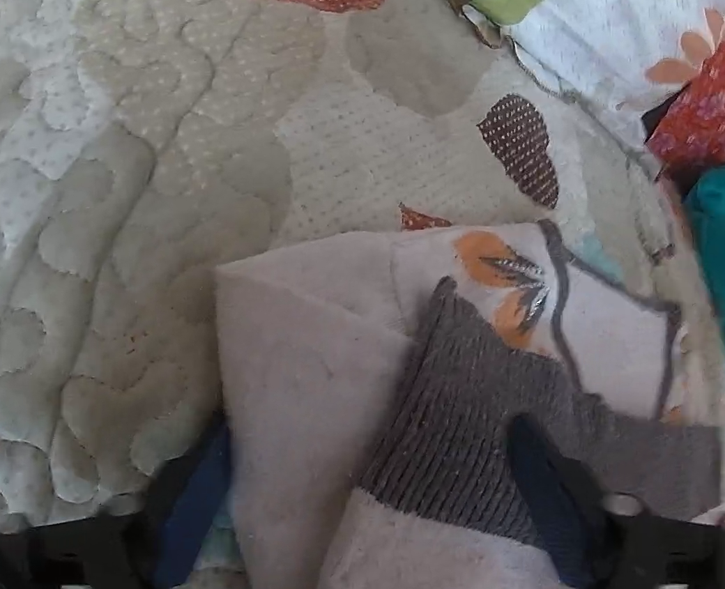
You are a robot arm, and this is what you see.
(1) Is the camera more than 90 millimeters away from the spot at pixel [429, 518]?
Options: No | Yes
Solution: Yes
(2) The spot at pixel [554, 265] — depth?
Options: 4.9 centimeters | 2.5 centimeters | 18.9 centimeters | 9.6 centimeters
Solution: 18.9 centimeters
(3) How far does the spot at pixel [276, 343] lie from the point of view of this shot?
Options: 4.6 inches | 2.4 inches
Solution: 4.6 inches
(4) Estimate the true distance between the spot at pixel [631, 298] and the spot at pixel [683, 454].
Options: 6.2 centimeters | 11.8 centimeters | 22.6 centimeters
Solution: 11.8 centimeters
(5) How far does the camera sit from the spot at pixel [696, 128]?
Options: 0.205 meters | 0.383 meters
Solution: 0.383 meters
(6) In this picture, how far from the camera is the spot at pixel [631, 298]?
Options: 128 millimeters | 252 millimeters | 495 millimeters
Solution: 252 millimeters
